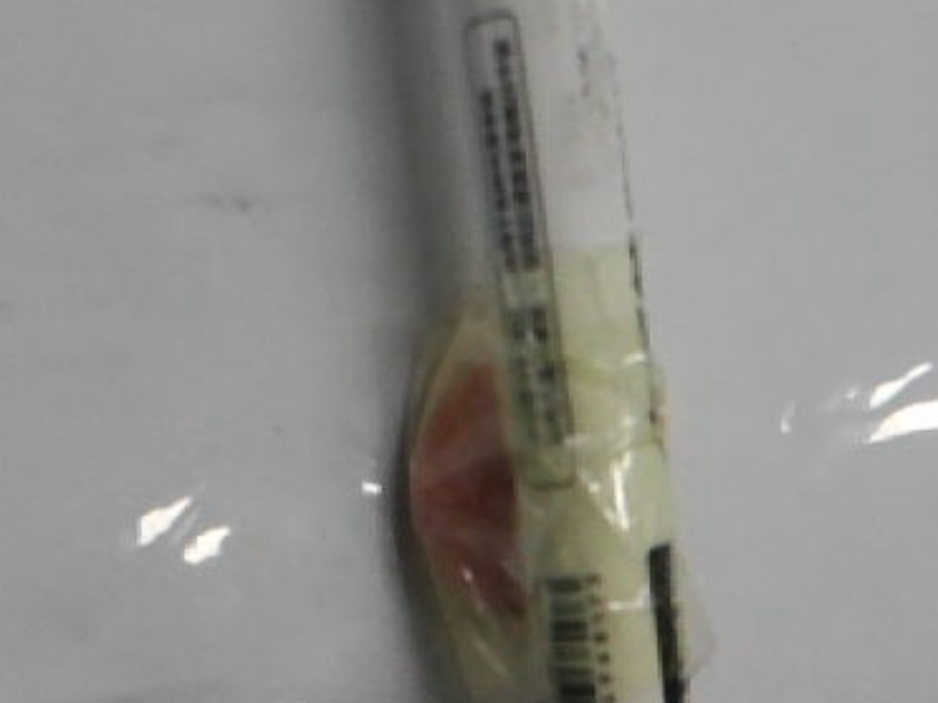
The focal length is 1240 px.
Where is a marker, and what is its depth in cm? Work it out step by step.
Pixel: (585, 446)
Endpoints: (519, 499), (669, 481)
Apparent size = sqrt((669 - 519)^2 + (499 - 481)^2) = 151 px
Actual size: about 1.5 cm
Depth = focal length * actual size / apparent size = 1240 * 1.5 / 151 = 12.3 cm
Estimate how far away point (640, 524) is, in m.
0.12
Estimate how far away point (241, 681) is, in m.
0.12
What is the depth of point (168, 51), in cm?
12.0
